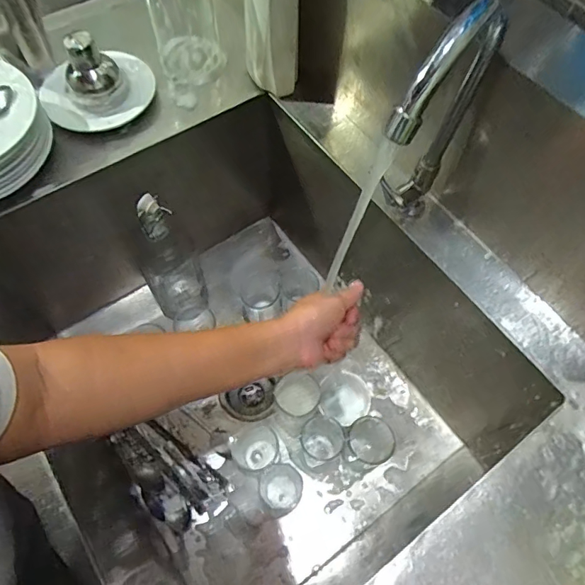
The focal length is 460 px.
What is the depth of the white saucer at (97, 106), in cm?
63.0
